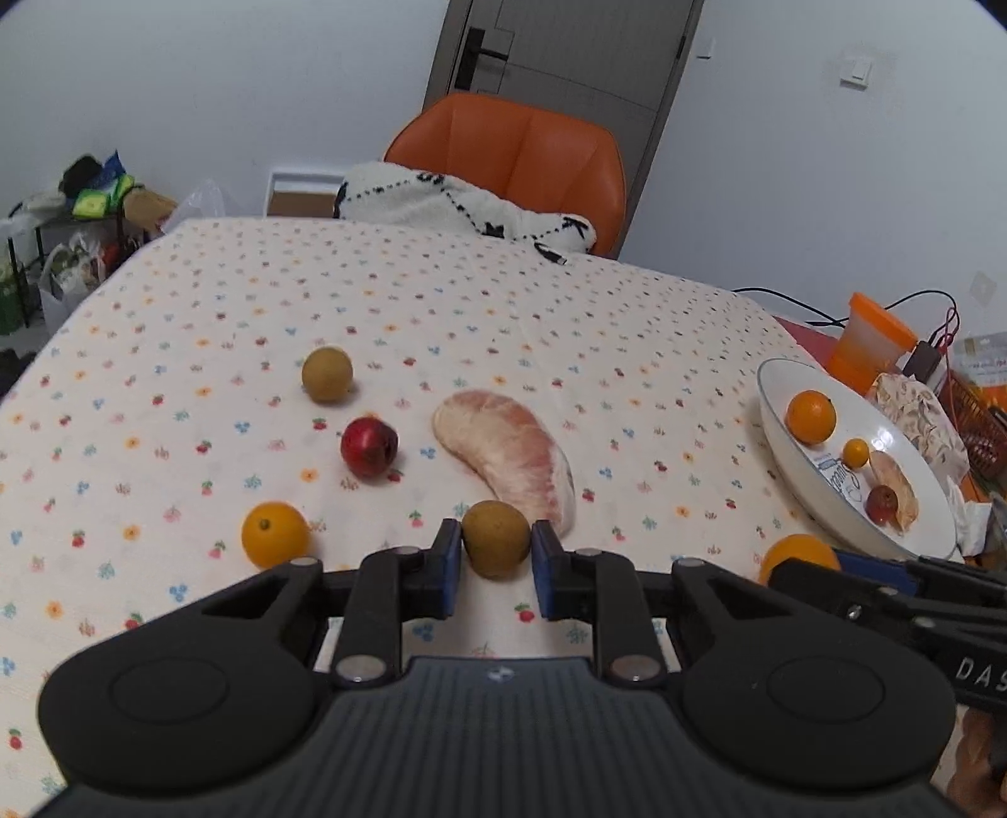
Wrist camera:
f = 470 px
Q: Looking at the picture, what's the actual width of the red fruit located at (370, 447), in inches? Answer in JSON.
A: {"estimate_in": 0.9}
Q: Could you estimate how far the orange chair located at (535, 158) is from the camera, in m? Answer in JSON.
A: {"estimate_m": 0.818}
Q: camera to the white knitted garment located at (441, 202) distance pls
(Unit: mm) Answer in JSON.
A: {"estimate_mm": 738}
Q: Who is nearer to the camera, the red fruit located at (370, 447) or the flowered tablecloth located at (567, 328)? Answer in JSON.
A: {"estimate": "red fruit"}
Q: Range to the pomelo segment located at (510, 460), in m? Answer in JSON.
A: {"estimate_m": 0.197}
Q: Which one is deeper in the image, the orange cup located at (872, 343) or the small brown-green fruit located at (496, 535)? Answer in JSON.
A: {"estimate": "orange cup"}
